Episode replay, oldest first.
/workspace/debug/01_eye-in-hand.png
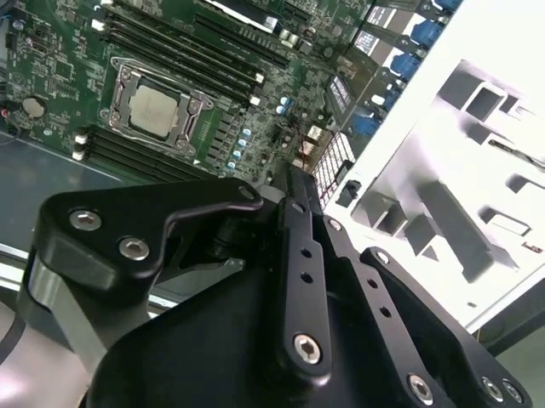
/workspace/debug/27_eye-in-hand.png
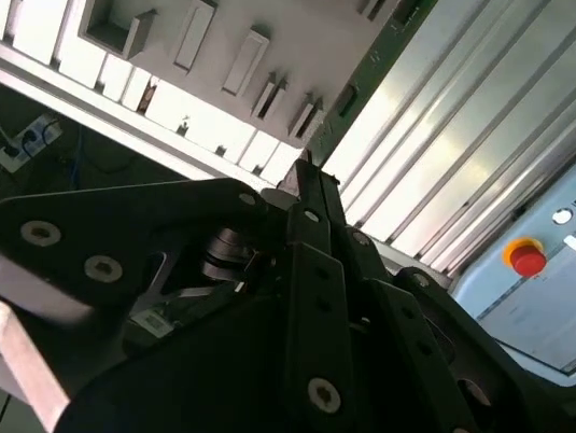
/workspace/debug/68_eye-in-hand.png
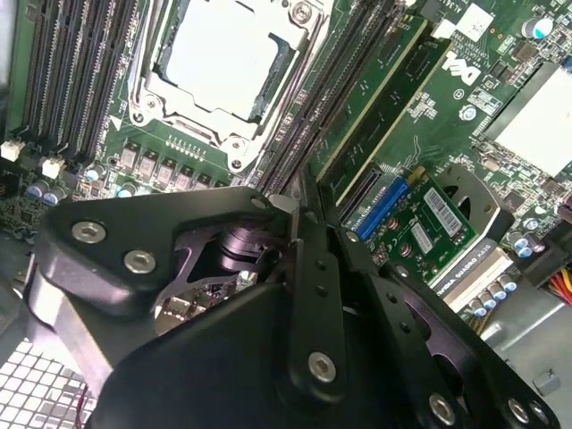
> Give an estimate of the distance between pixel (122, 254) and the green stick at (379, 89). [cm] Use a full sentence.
The distance from pixel (122, 254) to the green stick at (379, 89) is 13.0 cm.
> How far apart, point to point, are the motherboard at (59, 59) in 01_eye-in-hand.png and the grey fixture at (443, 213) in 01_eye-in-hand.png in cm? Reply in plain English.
Straight-line distance, the motherboard at (59, 59) in 01_eye-in-hand.png to the grey fixture at (443, 213) in 01_eye-in-hand.png: 41.2 cm.
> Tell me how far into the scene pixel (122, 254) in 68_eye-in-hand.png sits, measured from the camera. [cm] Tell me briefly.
Pixel (122, 254) in 68_eye-in-hand.png appears at a camera distance of 7.3 cm.
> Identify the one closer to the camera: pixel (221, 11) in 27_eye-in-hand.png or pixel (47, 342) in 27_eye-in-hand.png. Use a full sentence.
Of pixel (221, 11) in 27_eye-in-hand.png and pixel (47, 342) in 27_eye-in-hand.png, the lower depth value goes to pixel (47, 342) in 27_eye-in-hand.png.
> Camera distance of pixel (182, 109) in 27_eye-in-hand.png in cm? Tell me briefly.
Pixel (182, 109) in 27_eye-in-hand.png sits 38.0 cm from the camera.
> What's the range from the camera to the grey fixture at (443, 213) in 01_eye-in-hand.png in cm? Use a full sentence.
The z-distance from the camera to the grey fixture at (443, 213) in 01_eye-in-hand.png is 35.5 cm.
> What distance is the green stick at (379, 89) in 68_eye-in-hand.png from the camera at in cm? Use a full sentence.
The depth at the green stick at (379, 89) in 68_eye-in-hand.png is 15.7 cm.
